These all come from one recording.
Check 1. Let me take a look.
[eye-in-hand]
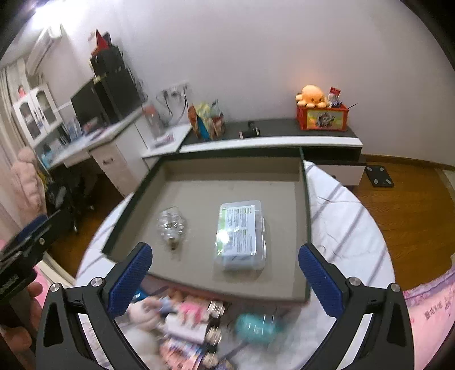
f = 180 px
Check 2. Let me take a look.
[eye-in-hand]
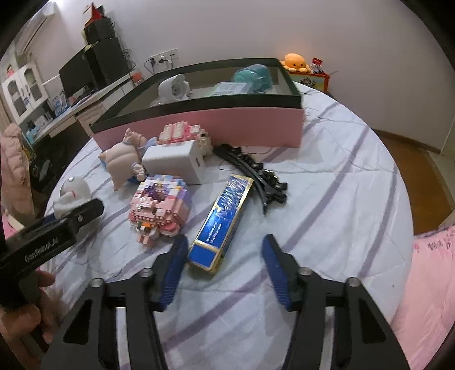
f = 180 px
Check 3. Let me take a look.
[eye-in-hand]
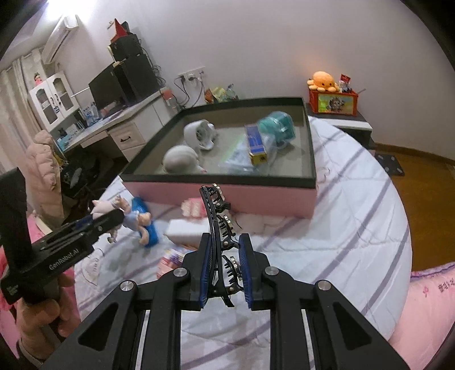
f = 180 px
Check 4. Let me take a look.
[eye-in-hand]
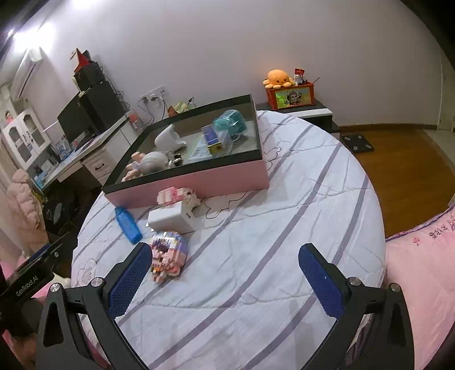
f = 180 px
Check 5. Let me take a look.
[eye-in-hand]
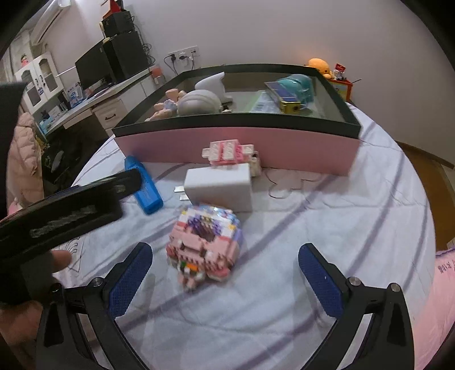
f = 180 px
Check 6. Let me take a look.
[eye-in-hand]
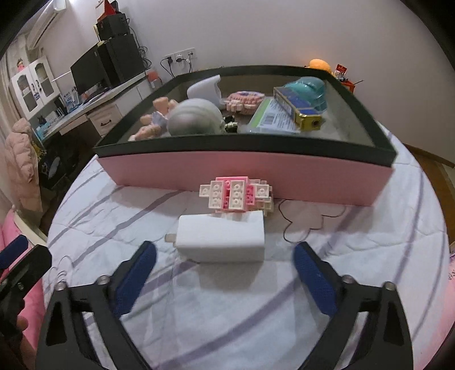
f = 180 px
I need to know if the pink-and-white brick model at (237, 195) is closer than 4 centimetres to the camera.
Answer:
Nope.
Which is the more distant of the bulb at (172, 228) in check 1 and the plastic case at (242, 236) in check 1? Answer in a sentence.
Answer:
In terms of distance to the camera, between the bulb at (172, 228) in check 1 and the plastic case at (242, 236) in check 1 the larger belongs to the bulb.
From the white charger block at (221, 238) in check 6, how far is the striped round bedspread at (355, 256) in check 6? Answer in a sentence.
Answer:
Taking depth into account, the white charger block at (221, 238) in check 6 and the striped round bedspread at (355, 256) in check 6 are 9.7 centimetres apart.
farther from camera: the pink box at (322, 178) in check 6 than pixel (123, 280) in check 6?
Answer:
Yep.
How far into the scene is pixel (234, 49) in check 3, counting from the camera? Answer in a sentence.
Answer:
The camera sees pixel (234, 49) in check 3 at a depth of 89.9 centimetres.
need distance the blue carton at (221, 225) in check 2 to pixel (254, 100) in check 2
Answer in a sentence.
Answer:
Pixel (254, 100) in check 2 lies at a distance from the blue carton at (221, 225) in check 2 of about 11.2 centimetres.
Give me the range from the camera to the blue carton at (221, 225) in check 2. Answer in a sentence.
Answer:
The z-distance from the camera to the blue carton at (221, 225) in check 2 is 11.6 centimetres.
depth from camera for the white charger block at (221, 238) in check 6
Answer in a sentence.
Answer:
The distance from the camera to the white charger block at (221, 238) in check 6 comes out to 8.9 centimetres.
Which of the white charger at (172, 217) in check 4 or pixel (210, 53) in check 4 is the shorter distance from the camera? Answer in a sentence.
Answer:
Of the white charger at (172, 217) in check 4 and pixel (210, 53) in check 4, the lower depth value goes to the white charger at (172, 217) in check 4.
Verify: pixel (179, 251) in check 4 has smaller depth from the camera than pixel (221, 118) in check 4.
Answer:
Yep.
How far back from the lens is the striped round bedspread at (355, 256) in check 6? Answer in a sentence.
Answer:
The distance from the camera to the striped round bedspread at (355, 256) in check 6 comes out to 9.3 centimetres.
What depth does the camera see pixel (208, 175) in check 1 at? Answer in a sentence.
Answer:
The distance from the camera to pixel (208, 175) in check 1 comes out to 34.7 centimetres.
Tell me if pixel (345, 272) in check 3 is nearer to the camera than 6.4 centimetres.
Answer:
Nope.
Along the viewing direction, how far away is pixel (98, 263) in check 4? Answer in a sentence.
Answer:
Pixel (98, 263) in check 4 is at a depth of 21.4 centimetres.
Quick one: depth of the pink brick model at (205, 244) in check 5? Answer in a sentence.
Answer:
The picture puts the pink brick model at (205, 244) in check 5 at a depth of 11.1 centimetres.
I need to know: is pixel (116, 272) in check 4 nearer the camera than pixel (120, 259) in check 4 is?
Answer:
Yep.
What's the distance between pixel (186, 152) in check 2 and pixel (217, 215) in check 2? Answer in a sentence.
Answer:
The actual distance between pixel (186, 152) in check 2 and pixel (217, 215) in check 2 is close to 5.6 centimetres.
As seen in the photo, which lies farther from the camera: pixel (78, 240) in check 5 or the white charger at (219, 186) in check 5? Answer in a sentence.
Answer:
Depth comparison of pixel (78, 240) in check 5 and the white charger at (219, 186) in check 5: the farther is pixel (78, 240) in check 5.
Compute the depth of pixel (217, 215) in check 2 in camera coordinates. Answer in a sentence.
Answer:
The scene depth at pixel (217, 215) in check 2 is 12.1 centimetres.
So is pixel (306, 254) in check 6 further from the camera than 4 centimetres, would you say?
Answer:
Yep.
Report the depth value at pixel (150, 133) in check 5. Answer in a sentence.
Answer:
The estimated depth of pixel (150, 133) in check 5 from the camera is 16.9 centimetres.
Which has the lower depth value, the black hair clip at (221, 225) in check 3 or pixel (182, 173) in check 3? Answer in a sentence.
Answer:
Looking at the black hair clip at (221, 225) in check 3 and pixel (182, 173) in check 3, the camera sits closer to the black hair clip at (221, 225) in check 3.
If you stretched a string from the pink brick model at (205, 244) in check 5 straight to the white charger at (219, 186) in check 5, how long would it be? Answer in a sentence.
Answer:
From the pink brick model at (205, 244) in check 5 to the white charger at (219, 186) in check 5 it is 4.1 centimetres.
